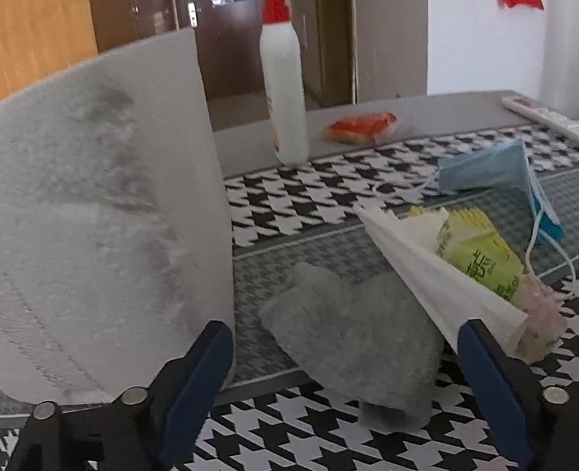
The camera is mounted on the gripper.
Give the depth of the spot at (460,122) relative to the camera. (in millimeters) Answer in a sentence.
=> It's 415 mm away.
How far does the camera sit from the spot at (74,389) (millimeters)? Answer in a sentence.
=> It's 155 mm away.
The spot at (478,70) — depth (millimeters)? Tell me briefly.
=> Roughly 1242 mm from the viewpoint.
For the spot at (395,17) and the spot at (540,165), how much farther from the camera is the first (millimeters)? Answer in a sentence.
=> It's 1014 mm deeper.
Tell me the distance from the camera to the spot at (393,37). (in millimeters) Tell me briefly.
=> About 1403 mm from the camera.
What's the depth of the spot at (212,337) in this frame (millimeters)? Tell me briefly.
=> 100 mm or so.
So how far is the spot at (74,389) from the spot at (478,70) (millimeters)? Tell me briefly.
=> Best guess: 1648 mm.
